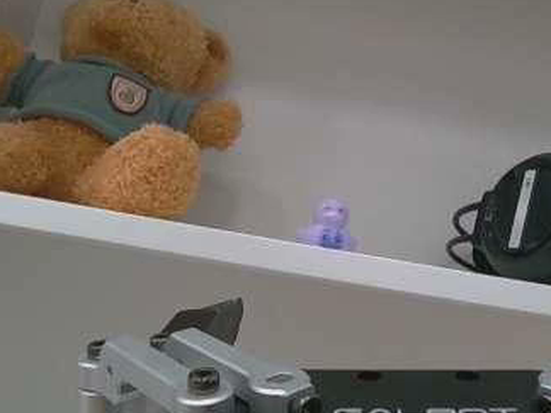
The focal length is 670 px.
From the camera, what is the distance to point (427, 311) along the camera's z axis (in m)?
0.625

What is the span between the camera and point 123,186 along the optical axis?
44.1 centimetres

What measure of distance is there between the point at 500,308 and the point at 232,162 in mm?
324

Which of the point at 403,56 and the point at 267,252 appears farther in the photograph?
the point at 403,56

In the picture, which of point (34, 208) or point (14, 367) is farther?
point (14, 367)

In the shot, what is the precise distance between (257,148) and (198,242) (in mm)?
261

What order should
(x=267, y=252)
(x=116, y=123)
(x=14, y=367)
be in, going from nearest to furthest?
(x=267, y=252)
(x=116, y=123)
(x=14, y=367)

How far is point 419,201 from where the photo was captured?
639 millimetres

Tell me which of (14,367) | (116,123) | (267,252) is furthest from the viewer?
(14,367)

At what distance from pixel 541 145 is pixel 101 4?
1.421 ft

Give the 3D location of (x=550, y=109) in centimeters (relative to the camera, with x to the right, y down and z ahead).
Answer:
(28.2, -9.9, 64.7)

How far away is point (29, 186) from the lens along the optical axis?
0.498 meters

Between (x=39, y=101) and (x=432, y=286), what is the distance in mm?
329

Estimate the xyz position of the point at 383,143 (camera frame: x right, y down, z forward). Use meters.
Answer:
(0.107, -0.062, 0.646)

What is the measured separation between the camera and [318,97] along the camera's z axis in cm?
65.2

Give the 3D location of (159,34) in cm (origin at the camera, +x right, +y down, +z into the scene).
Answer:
(-9.4, -14.2, 55.4)

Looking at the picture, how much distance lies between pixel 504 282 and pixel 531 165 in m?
0.111

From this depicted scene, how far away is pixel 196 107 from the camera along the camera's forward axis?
0.558 meters

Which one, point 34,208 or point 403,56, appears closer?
point 34,208

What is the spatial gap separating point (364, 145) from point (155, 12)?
231 millimetres

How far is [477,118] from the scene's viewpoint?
2.124ft

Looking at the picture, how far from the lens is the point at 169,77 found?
1.893 feet

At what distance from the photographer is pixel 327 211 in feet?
1.587
